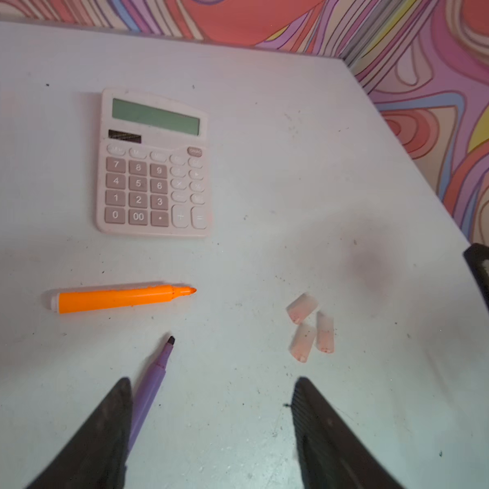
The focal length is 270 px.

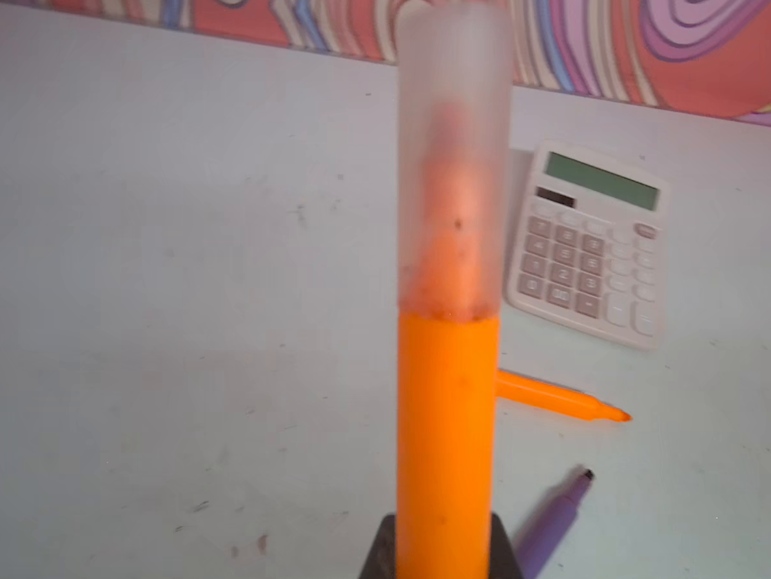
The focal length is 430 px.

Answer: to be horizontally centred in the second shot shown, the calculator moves left.
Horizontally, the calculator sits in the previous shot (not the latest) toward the left.
